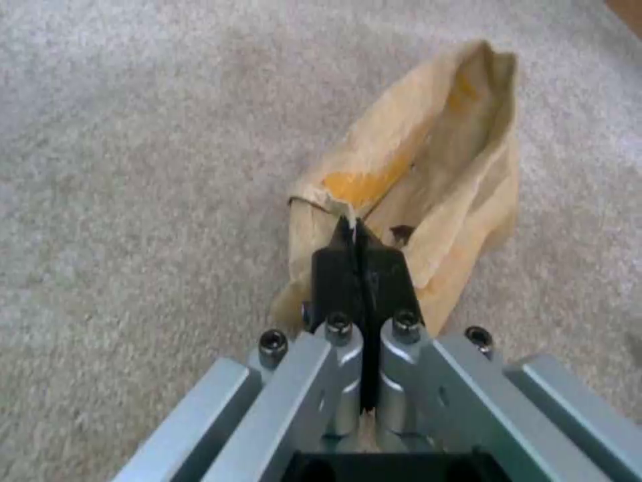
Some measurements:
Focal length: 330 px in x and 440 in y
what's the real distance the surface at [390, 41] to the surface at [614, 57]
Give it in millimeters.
352
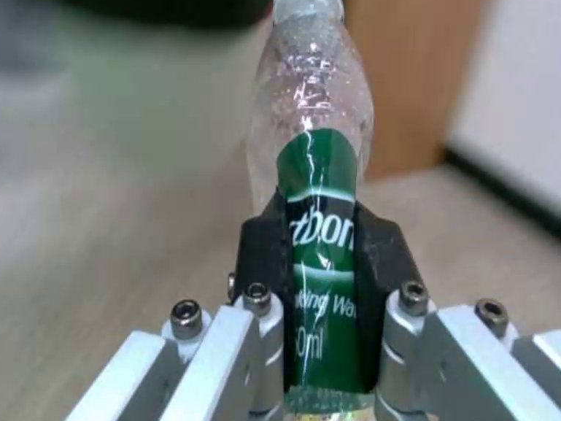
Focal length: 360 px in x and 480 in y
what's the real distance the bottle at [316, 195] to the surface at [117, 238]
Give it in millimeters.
406
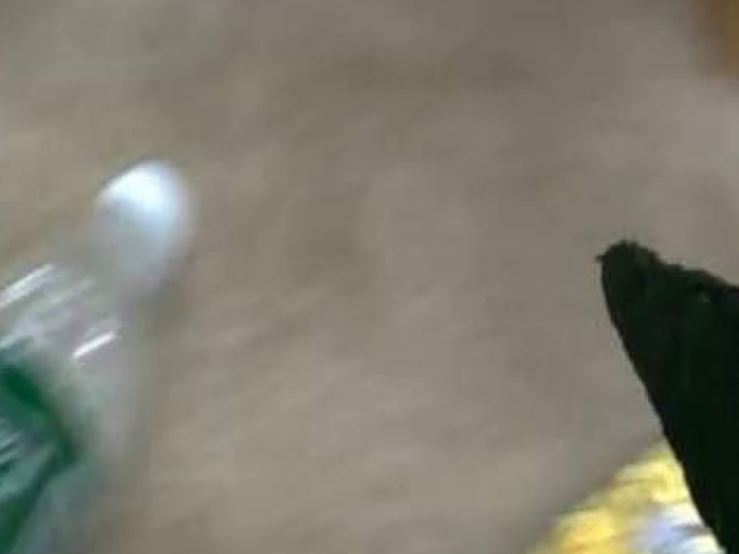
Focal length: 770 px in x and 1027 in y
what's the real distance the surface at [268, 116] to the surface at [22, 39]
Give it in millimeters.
133
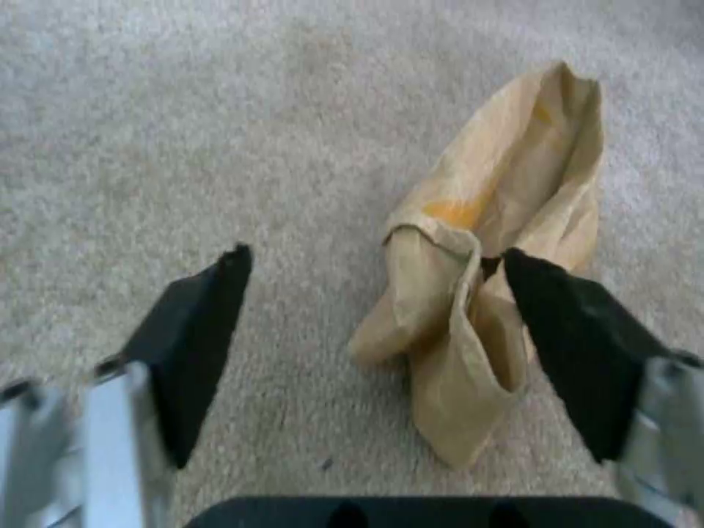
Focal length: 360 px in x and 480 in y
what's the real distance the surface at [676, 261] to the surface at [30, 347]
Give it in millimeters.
389
